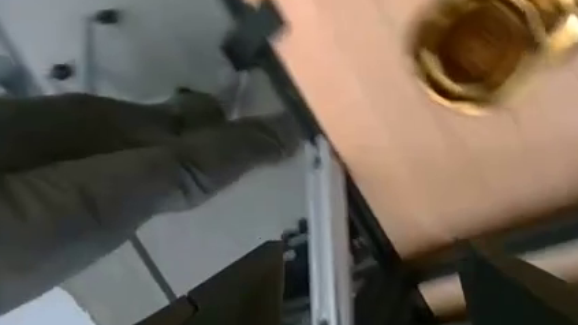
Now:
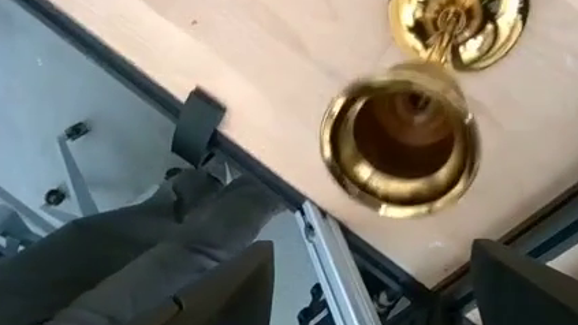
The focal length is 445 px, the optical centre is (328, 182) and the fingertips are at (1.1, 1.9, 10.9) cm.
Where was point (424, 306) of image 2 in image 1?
[387, 270]
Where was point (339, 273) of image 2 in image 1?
[330, 217]
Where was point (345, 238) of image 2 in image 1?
[345, 185]
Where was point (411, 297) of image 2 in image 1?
[380, 258]
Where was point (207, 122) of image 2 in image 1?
[263, 29]
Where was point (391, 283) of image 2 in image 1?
[368, 239]
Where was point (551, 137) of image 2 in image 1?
[560, 156]
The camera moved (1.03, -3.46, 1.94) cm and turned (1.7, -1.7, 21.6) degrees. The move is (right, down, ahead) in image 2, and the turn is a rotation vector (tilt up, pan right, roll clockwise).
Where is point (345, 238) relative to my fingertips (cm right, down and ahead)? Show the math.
Same point in image 1: (345, 185)
Lens distortion: small
With the camera's turn undone = (345, 185) rotated by (-1.7, 1.7, -21.6) degrees = (360, 189)
Parallax in y = 189 - 238 = -49 px
Pixels from centre = 189 - 182 = 7 px
Depth = (focal length * move down - pixels from centre * move ahead) / parallax = (445 * (-3.46) - 7 * 1.94) / (-49) = (-1539.7 - 13.58) / (-49) = -1553.28 / (-49) = 31.7 cm
Right of the camera = (x - centre x) * depth / focal length = (345 - 328) * 31.7 / 445 = 1.2 cm
Down from the camera = (y - centre y) * depth / focal length = (238 - 182) * 31.7 / 445 = 4.0 cm
From the fingertips = (right, down, depth) - fingertips = (1.2, 4.0, 31.7) - (1.1, 1.9, 10.9) = (0.1, 2.1, 20.8) cm
If I closed now, would that point be between the fingertips? no
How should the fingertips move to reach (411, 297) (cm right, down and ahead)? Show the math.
Same point in image 1: (380, 258)
Lens distortion: small
With the camera's turn undone = (380, 258) rotated by (-1.7, 1.7, -21.6) degrees = (420, 244)
Parallax in y = 244 - 297 = -53 px
Pixels from centre = 244 - 182 = 62 px
Depth = (focal length * move down - pixels from centre * move ahead) / parallax = (445 * (-3.46) - 62 * 1.94) / (-53) = (-1539.7 - 120.28) / (-53) = -1659.98 / (-53) = 31.3 cm
Right of the camera = (x - centre x) * depth / focal length = (411 - 328) * 31.3 / 445 = 5.8 cm
Down from the camera = (y - centre y) * depth / focal length = (297 - 182) * 31.3 / 445 = 8.1 cm
From the fingertips = (right, down, depth) - fingertips = (5.8, 8.1, 31.3) - (1.1, 1.9, 10.9) = (4.7, 6.2, 20.4) cm
If I closed now, would that point be between the fingertips? no
